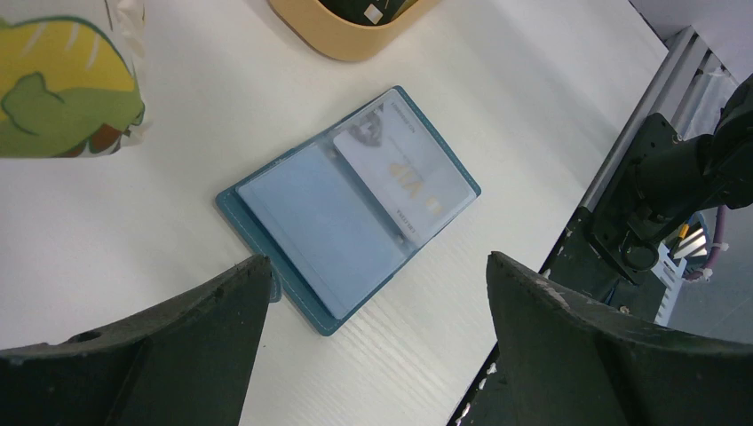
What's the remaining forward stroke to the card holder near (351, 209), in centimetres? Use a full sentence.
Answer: Counting only the direction the gripper points, the card holder near (351, 209) is ahead of the jaw tips by 7.6 centimetres.
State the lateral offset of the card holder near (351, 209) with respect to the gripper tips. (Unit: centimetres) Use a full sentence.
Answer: I need to move sideways to line up with the card holder near (351, 209), and the move is 1.7 centimetres to the left.
